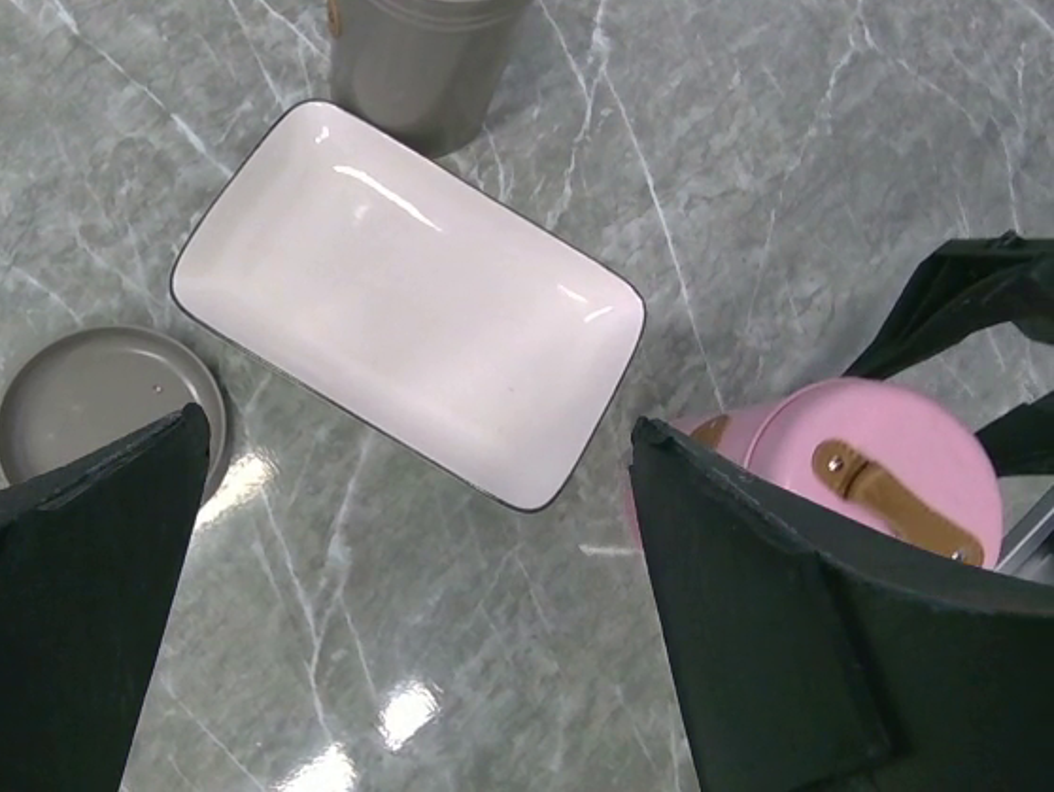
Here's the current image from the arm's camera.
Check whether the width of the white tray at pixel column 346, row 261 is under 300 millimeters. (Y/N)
Y

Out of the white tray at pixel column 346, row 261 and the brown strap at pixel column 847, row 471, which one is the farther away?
the white tray

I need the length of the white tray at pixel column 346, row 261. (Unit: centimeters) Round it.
25 centimeters

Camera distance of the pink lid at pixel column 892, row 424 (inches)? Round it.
12 inches

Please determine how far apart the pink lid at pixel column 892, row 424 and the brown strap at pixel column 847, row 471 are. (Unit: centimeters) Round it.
3 centimeters

